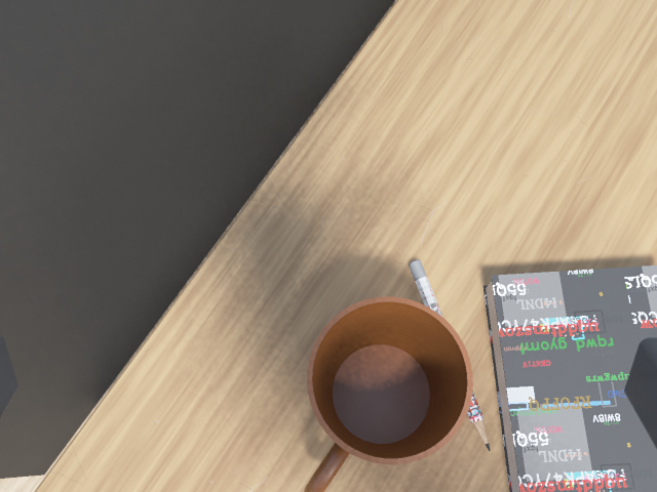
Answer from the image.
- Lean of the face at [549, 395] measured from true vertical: 90 degrees
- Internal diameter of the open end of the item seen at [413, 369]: 81 millimeters
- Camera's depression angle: 73 degrees
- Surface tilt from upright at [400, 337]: 6 degrees
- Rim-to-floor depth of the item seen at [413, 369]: 100 millimeters
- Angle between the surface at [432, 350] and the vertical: 5 degrees
